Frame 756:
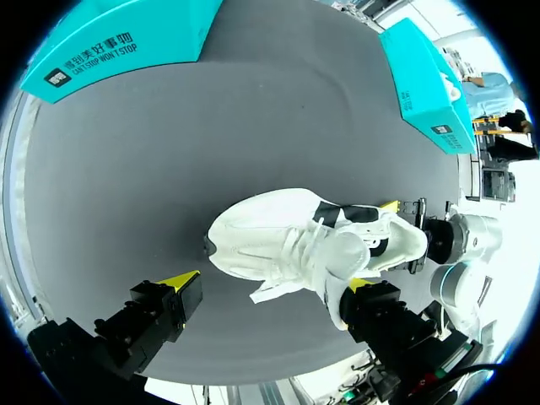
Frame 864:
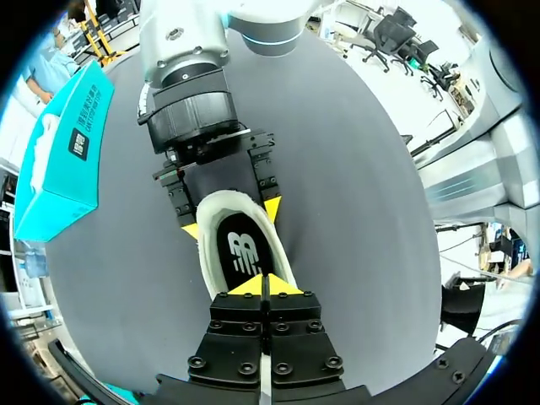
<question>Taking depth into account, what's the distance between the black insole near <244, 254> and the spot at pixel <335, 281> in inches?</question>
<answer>Estimated: 5.7 inches.</answer>
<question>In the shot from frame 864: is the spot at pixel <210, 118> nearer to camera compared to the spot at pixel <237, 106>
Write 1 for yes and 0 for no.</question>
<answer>1</answer>
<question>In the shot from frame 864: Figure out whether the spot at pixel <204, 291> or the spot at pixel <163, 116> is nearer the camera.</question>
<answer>The spot at pixel <163, 116>, it seems.</answer>
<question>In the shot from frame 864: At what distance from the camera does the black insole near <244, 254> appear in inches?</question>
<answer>Around 7.6 inches.</answer>
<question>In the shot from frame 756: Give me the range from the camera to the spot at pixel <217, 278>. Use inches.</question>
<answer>The depth is 8.9 inches.</answer>
